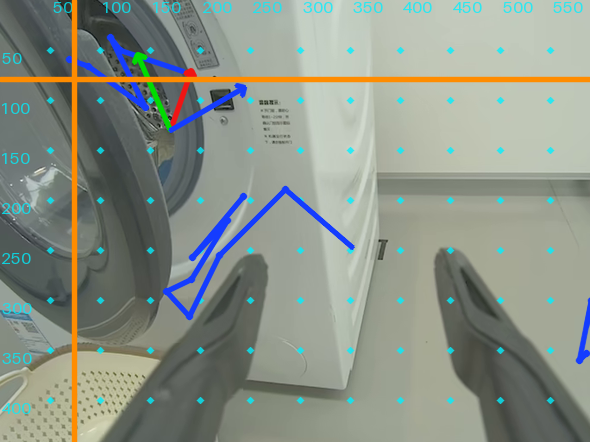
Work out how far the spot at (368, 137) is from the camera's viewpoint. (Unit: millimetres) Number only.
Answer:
736
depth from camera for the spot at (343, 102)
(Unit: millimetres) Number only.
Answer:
547
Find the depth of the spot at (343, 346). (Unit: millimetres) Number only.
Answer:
615
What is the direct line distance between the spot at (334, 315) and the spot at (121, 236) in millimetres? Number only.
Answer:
296
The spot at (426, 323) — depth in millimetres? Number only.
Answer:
755
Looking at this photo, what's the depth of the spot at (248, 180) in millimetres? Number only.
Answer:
482
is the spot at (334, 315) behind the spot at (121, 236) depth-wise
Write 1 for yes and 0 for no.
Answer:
1
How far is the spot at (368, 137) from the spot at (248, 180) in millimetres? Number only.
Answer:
327
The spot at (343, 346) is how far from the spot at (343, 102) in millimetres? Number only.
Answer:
341
